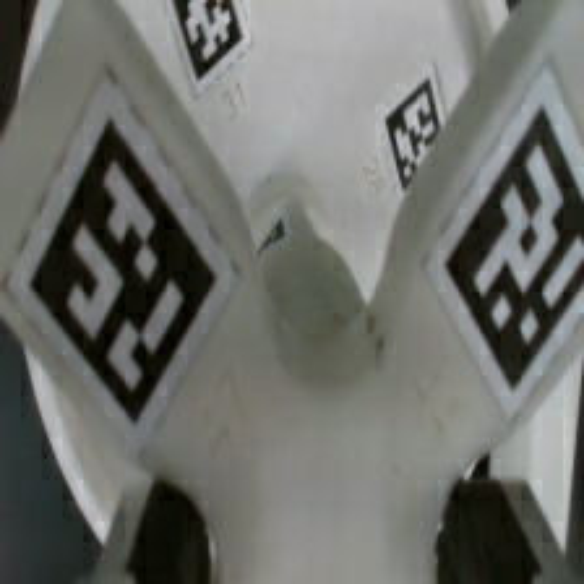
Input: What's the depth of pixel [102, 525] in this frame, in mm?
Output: ~172 millimeters
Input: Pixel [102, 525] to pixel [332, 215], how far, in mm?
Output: ~121 millimeters
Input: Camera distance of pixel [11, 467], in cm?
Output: ~18.1 centimeters
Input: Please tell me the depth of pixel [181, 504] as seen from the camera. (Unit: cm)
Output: ~6.9 centimeters
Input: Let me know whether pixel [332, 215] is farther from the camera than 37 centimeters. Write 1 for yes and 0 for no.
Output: 0
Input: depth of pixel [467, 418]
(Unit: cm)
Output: ~6.8 centimeters
